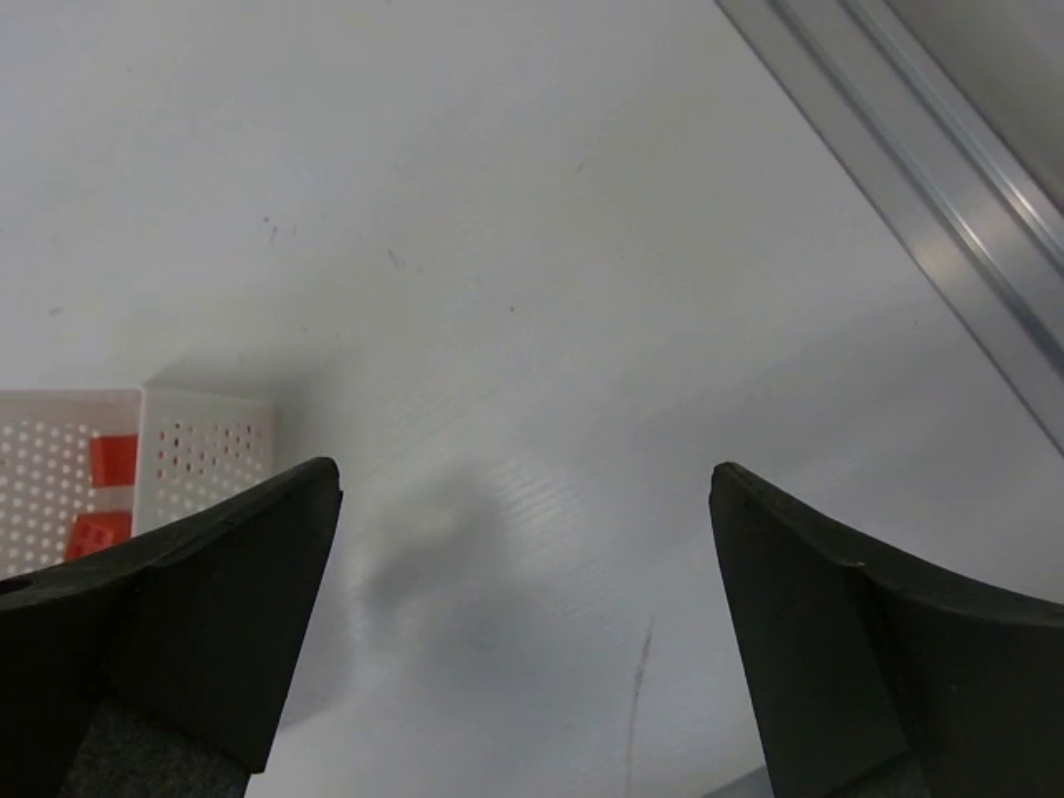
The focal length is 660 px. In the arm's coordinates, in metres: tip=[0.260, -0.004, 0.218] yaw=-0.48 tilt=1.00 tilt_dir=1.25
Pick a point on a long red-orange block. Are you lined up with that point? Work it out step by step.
Long red-orange block: pixel (112, 453)
Going straight down, the gripper lands at: (631, 473)
Gap right in the image ≈ -0.303 m
Gap up in the image ≈ 0.010 m
Image right, in the arm's axes = (cos(yaw), sin(yaw)) = (cos(-0.48), sin(-0.48)) = (0.887, -0.462)
Image up, in the arm's axes = (-sin(yaw), cos(yaw)) = (0.462, 0.887)
Move = gap right * image right + gap up * image up = -0.303 * (0.887, -0.462) + 0.010 * (0.462, 0.887) = (-0.264, 0.149) m
Target = tip + move = (0.260, -0.004) + (-0.264, 0.149) = (-0.004, 0.145) m
Length of the move = sqrt((-0.264)^2 + 0.149^2) = 0.303 m
Lined up (within 0.02 m)? 0.303 >= 0.02, so no
